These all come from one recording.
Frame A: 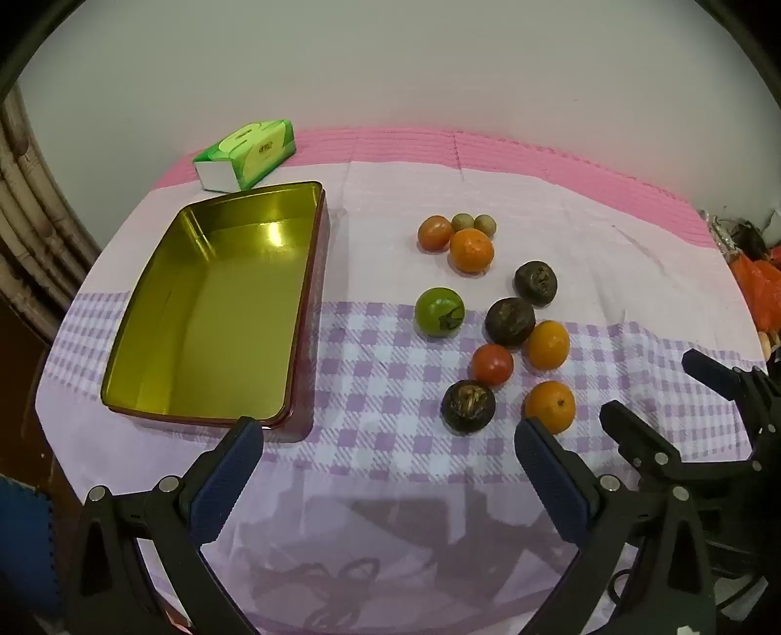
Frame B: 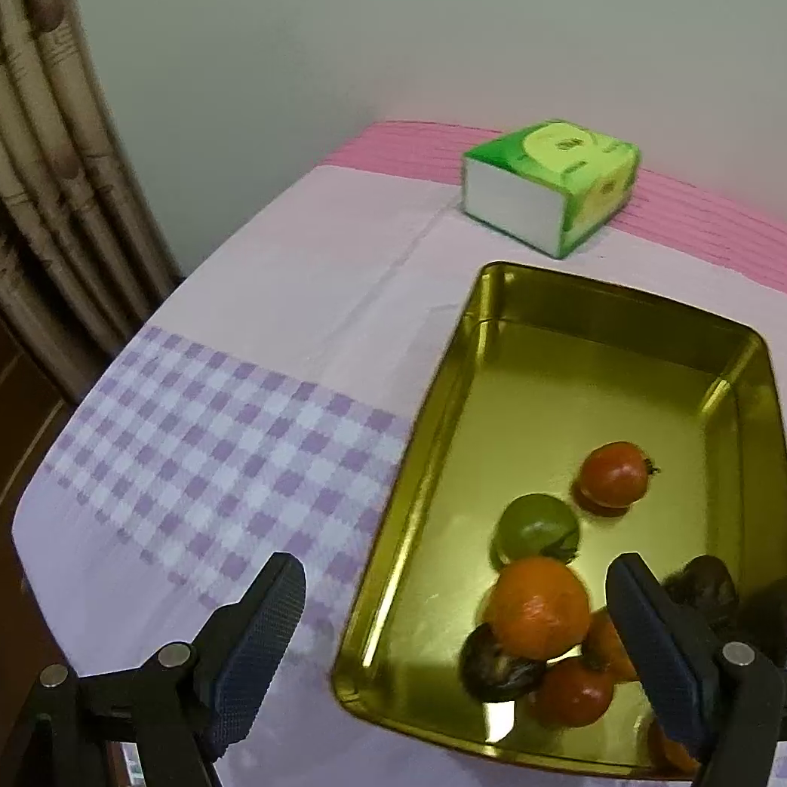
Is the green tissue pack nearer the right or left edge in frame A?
left

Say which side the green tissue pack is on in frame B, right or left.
right

